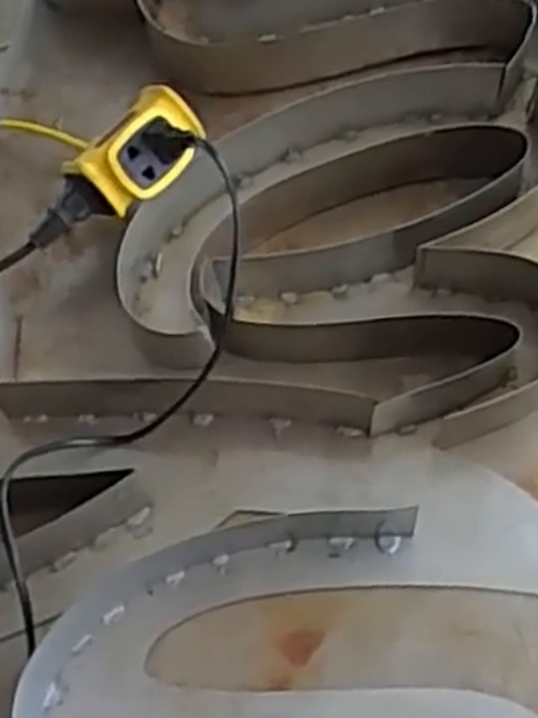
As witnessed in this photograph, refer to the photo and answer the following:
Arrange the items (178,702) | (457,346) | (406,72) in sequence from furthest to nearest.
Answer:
1. (406,72)
2. (457,346)
3. (178,702)

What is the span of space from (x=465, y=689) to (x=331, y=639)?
0.248 feet

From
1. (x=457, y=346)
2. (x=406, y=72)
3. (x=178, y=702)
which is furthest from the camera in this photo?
(x=406, y=72)

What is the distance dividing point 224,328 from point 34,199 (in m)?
0.18

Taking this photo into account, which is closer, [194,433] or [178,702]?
[178,702]

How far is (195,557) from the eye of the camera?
0.57 meters

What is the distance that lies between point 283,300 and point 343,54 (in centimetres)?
21.3

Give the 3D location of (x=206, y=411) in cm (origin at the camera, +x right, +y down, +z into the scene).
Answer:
(-3.8, 3.2, 61.4)

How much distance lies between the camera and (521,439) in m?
0.60

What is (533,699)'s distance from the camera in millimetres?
529

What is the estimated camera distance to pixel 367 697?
535 mm

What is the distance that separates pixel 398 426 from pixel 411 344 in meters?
0.05

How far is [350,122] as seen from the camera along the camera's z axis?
0.71m

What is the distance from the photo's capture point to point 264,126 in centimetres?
67.0

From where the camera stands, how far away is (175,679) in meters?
0.55

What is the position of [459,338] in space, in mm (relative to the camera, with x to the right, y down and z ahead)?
(115, -12, 598)

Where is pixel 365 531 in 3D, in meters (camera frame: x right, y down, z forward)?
(0.055, 0.099, 0.575)

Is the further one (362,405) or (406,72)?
(406,72)

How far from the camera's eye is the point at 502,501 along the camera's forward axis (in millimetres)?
578

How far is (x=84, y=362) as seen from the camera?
625mm

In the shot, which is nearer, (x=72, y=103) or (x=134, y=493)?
(x=134, y=493)

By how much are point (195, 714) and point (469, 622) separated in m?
0.16

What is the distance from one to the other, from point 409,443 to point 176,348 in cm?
15.0
